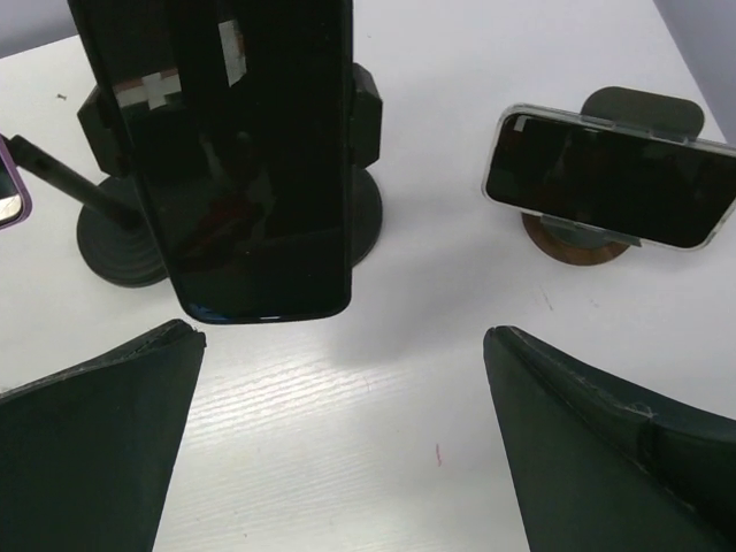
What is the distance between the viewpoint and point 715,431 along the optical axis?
2.80 inches

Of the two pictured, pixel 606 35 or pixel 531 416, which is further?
pixel 606 35

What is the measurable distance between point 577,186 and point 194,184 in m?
0.26

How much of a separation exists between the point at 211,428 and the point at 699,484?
0.38 m

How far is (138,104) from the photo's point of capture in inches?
5.74

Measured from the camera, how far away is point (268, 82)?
0.482ft

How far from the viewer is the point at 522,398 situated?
0.12 metres

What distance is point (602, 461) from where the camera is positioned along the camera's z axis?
3.33 inches

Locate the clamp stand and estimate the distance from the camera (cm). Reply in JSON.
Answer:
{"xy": [365, 115], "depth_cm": 16.0}

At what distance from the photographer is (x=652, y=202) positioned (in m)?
0.32

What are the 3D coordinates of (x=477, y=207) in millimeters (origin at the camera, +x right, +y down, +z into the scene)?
(92, -58, 423)

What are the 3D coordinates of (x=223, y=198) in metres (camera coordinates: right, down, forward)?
(-0.052, -0.028, 0.174)

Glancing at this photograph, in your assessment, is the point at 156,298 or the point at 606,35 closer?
the point at 156,298

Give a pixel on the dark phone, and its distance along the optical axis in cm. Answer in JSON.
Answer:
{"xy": [234, 161], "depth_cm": 16.5}

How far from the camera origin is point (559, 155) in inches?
12.77

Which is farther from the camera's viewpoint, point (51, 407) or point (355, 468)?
point (355, 468)

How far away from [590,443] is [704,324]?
0.37 m

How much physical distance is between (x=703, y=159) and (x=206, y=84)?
287 mm

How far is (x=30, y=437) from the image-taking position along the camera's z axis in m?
0.07
